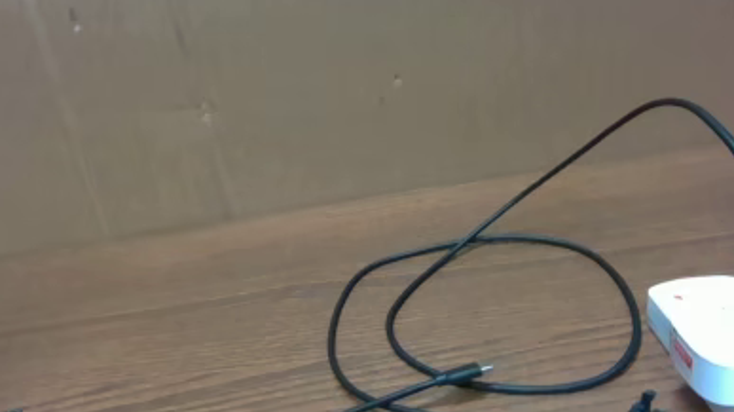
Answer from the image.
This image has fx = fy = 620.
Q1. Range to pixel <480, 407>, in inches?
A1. 13.7in.

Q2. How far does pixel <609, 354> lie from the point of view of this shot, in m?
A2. 0.371m.

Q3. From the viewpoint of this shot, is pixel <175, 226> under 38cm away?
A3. No.

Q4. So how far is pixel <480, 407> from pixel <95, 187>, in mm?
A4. 479mm.

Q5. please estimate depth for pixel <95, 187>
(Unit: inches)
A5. 25.2in.

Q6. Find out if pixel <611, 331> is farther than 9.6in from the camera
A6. Yes.

